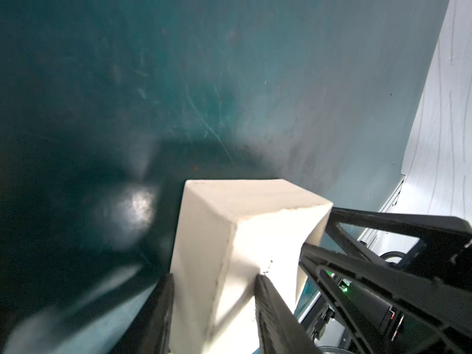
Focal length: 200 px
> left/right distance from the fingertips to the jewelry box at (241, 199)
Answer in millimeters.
right: 11 mm
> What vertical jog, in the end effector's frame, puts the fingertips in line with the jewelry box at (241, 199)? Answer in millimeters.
up: 40 mm
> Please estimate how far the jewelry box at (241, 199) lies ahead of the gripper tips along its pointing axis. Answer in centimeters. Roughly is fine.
~1 cm
